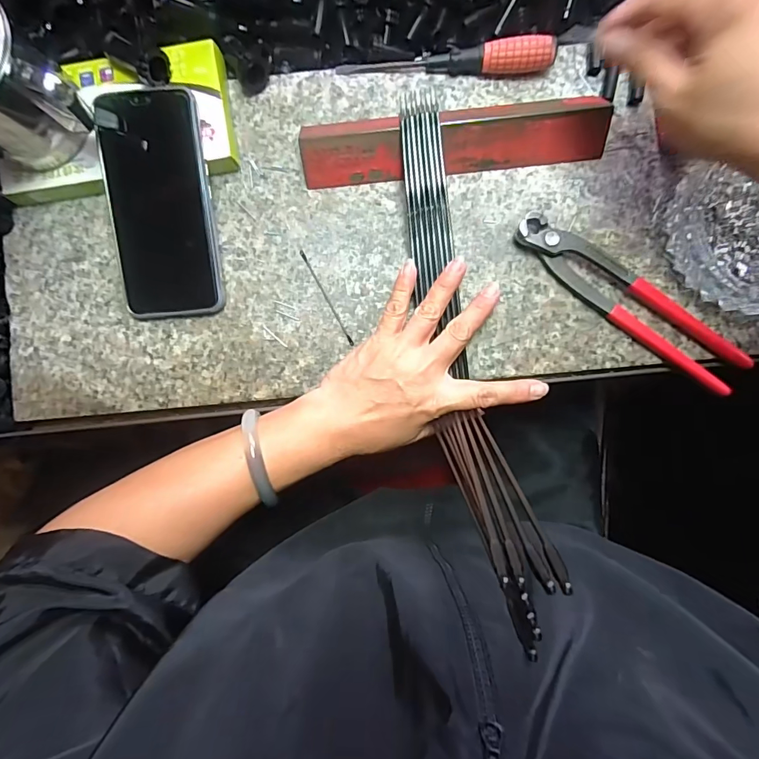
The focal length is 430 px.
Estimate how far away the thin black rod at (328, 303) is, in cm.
33.5
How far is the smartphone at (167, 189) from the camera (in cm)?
31.8
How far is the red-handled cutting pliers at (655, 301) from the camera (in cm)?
32.3
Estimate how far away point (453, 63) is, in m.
0.317
